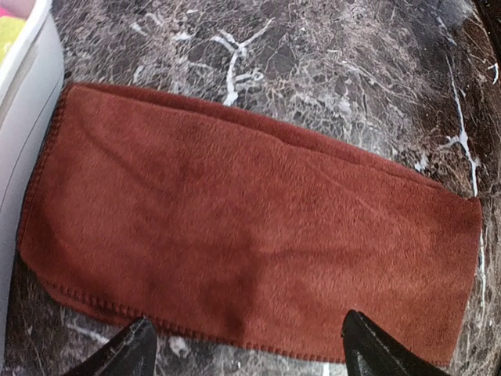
(1) Which horizontal and vertical shift centers the end effector on the brown towel located at (x=236, y=226)?
Solution: left 0.007 meters, then up 0.008 meters
(2) How much farther forward along the gripper's axis is the brown towel located at (x=236, y=226) than the fingertips?
[1] 0.064 meters
[2] 0.138 meters
Solution: 1
